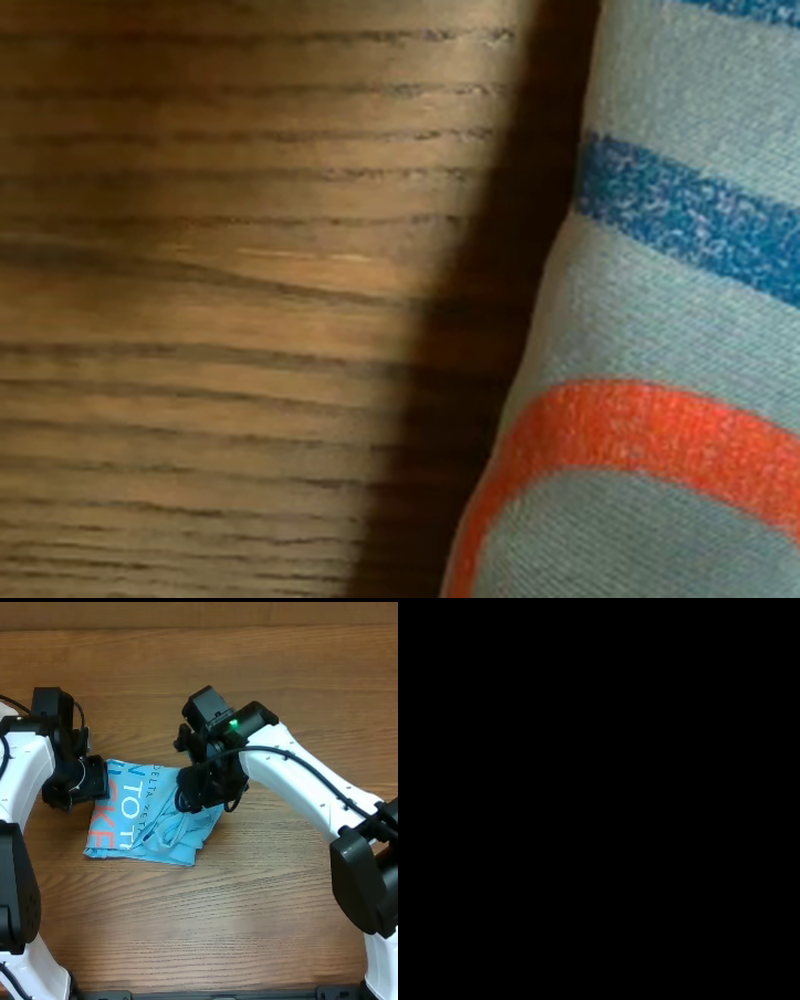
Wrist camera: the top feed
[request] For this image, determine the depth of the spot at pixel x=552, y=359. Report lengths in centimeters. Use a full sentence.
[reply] From where the picture was taken, the spot at pixel x=552, y=359 is about 10.0 cm away.
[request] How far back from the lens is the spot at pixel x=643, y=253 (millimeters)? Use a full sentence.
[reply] The range from the camera to the spot at pixel x=643, y=253 is 95 mm.
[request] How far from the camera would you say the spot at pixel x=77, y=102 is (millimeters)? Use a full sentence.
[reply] Relative to the camera, the spot at pixel x=77, y=102 sits at a depth of 117 mm.
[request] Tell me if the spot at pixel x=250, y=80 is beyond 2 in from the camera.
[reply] yes
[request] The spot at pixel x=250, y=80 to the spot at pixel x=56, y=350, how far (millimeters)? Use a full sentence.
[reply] The distance of the spot at pixel x=250, y=80 from the spot at pixel x=56, y=350 is about 42 mm.
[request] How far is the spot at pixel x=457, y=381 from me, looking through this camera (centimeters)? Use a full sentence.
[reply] The spot at pixel x=457, y=381 sits 13.1 cm from the camera.
